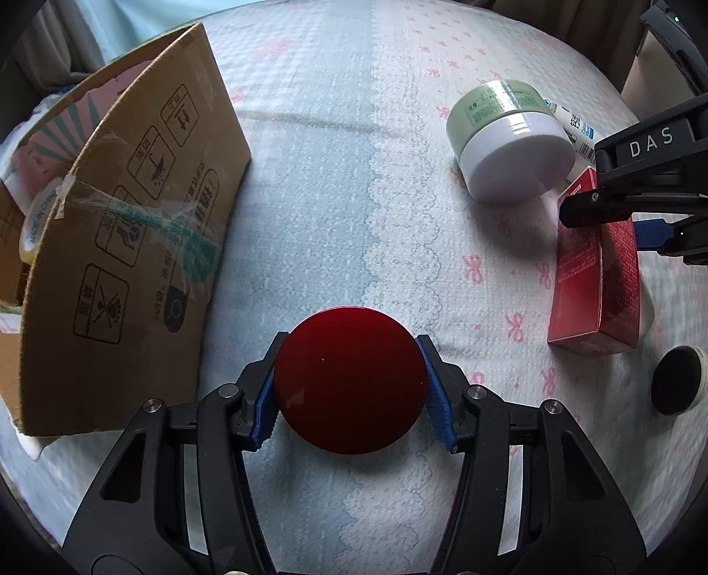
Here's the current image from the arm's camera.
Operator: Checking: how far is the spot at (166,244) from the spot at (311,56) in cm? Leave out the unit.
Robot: 22.3
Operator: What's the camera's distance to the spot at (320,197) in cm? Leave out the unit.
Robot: 14.2
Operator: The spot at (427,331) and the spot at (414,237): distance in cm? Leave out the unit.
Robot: 4.7
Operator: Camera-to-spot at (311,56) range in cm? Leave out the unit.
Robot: 19.6
